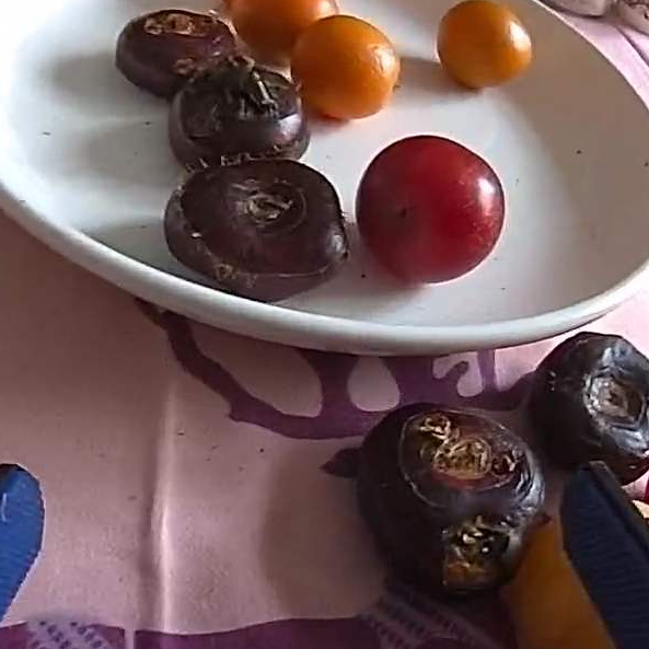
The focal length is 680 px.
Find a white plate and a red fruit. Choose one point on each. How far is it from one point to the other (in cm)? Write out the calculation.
White plate: pixel (56, 135), depth ≈ 19.7 cm
Red fruit: pixel (427, 195), depth ≈ 16.3 cm
Gap in the image plane ≈ 11.0 cm
Depth gap = 19.7 - 16.3 = 3.4 cm
Distance = sqrt(gap in the image plane^2 + depth gap^2) = sqrt(11.0^2 + 3.4^2) = 11.5 cm
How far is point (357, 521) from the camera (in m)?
0.146
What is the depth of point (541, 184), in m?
0.232
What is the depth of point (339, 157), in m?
0.221
